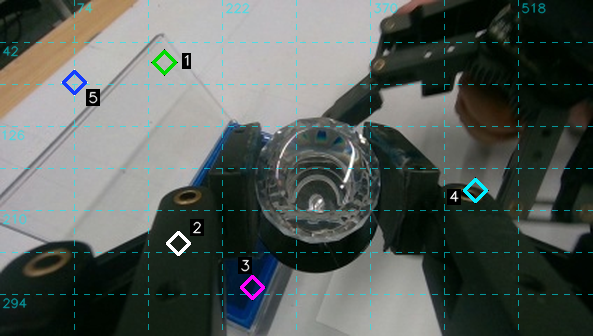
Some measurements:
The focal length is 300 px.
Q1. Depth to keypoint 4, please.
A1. Somewhere near 7.8 centimeters.

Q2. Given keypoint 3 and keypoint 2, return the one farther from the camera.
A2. It would be keypoint 3.

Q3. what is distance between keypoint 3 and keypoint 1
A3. That's roughly 15.7 centimeters.

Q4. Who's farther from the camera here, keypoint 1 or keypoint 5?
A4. Keypoint 5 is the more distant one.

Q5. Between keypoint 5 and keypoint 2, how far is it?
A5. roughly 33.9 centimeters

